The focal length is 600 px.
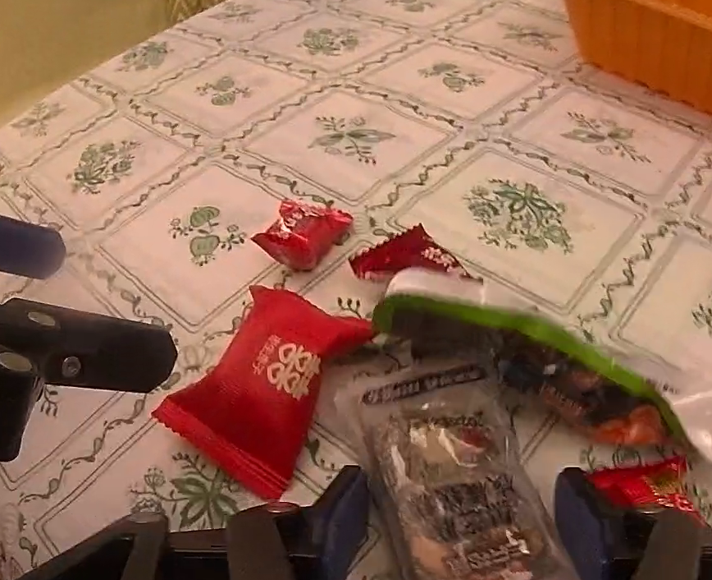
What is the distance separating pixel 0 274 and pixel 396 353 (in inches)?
7.98

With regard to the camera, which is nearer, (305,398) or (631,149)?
(305,398)

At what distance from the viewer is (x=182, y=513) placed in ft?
0.565

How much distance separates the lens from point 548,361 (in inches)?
6.53

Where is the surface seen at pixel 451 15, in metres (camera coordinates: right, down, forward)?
(0.064, -0.204, 0.418)

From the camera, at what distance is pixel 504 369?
0.563 ft

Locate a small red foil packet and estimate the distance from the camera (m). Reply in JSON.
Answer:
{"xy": [652, 485], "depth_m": 0.149}

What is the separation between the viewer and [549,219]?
0.817 ft

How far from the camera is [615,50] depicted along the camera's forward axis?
0.324 meters

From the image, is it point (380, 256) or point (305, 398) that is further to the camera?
point (380, 256)

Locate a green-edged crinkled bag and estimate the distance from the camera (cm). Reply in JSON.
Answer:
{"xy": [545, 358], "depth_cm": 16.6}

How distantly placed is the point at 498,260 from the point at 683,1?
13.92 inches

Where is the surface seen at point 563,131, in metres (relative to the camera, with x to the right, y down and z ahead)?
(0.105, -0.084, 0.298)

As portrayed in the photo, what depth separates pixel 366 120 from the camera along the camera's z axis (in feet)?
1.029

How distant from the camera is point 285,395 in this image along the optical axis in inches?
6.93

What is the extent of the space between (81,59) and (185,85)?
994 millimetres

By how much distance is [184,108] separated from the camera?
349 millimetres

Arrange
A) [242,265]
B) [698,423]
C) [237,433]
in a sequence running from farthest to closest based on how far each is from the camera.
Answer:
[242,265], [237,433], [698,423]

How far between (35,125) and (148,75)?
8.4cm
